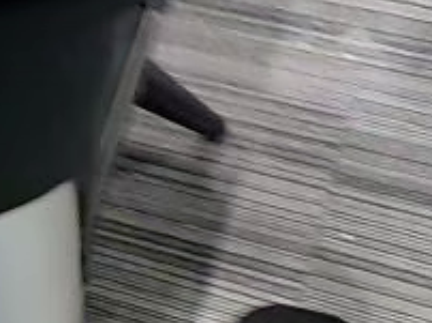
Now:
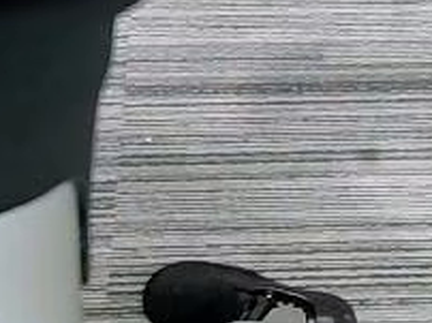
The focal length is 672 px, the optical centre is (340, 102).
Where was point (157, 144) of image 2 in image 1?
[353, 246]
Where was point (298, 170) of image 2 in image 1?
out of view
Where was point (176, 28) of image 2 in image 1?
[398, 125]
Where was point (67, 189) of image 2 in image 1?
on the gripper
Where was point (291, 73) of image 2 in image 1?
out of view
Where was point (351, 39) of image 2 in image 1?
out of view
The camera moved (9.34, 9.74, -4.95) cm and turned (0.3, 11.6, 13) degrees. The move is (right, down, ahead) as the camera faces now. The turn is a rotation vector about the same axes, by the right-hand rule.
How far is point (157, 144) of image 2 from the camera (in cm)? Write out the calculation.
Match in image 1: (353, 246)
Lens distortion: small
With the camera's turn undone = (353, 246) rotated by (-0.3, -11.6, -13) degrees = (250, 260)
Parallax in y = 260 - 144 = 116 px
Pixels from centre = 260 - 102 = 158 px
Depth = (focal length * move down - pixels from centre * move ahead) / parallax = (672 * 9.74 - 158 * (-4.95)) / 116 = (6545.28 - (-782.1)) / 116 = 7327.38 / 116 = 63.2 cm
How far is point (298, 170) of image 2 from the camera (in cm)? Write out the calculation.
Match in image 1: out of view, so can't triangulate
Estimated depth: about 61.7 cm
